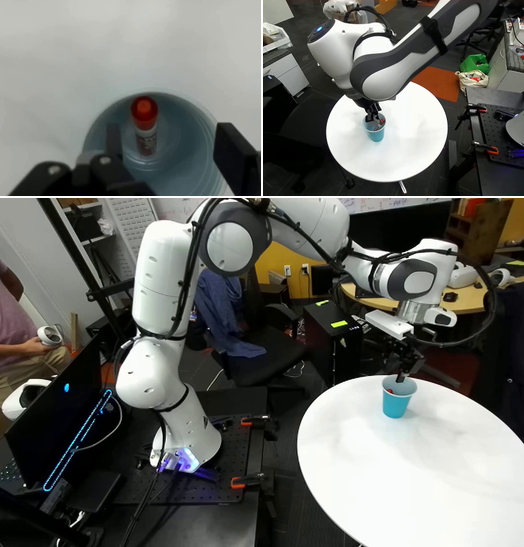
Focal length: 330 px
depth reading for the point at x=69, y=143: 0.33 metres
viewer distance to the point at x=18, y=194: 0.10 metres
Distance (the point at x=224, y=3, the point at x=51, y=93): 0.19 metres
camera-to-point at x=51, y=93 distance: 0.32 metres
